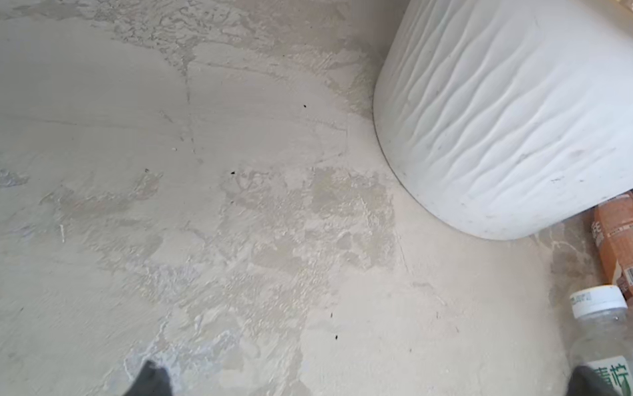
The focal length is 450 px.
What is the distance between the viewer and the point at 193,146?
366mm

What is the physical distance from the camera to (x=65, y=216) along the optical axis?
0.33 meters

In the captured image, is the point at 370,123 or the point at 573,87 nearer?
the point at 573,87

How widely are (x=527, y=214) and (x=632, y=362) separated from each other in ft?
0.39

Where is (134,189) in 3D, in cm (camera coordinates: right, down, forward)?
(-12.8, -0.8, 34.4)

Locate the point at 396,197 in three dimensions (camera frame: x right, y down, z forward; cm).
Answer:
(7.0, -0.2, 39.1)

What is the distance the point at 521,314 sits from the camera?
1.235ft

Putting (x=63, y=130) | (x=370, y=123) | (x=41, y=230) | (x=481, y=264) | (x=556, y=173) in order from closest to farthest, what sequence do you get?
(x=556, y=173), (x=41, y=230), (x=63, y=130), (x=481, y=264), (x=370, y=123)

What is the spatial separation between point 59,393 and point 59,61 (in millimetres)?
223

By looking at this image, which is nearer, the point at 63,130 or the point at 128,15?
the point at 63,130

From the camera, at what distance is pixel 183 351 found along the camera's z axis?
31.4 centimetres

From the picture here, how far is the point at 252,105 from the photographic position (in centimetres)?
39.2

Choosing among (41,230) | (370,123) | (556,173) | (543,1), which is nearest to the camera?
(543,1)

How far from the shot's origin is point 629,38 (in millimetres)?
178

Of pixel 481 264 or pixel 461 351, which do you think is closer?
pixel 461 351

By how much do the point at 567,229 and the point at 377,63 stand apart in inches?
9.59

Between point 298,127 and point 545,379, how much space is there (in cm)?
27.9

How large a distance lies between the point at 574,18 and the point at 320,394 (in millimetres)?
266

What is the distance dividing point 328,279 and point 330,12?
26.3 cm

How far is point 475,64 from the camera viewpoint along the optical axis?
25.7 centimetres

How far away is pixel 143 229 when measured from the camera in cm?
33.6

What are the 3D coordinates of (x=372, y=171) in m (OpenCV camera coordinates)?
(0.050, -0.024, 0.395)

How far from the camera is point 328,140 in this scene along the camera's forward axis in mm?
396
